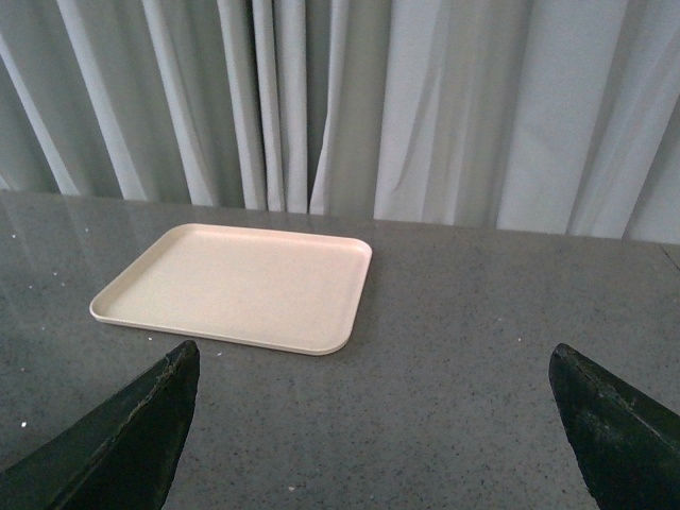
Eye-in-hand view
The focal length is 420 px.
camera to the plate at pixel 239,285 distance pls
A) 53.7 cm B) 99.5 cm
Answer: A)
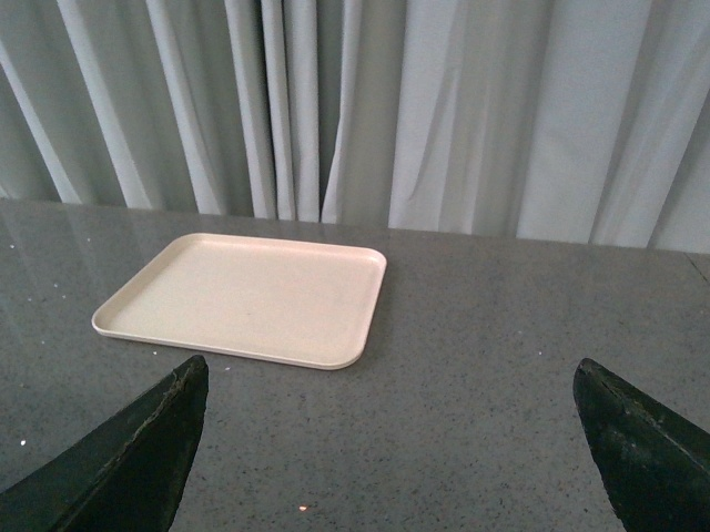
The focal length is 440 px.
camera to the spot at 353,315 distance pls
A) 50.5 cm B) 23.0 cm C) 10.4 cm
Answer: A)
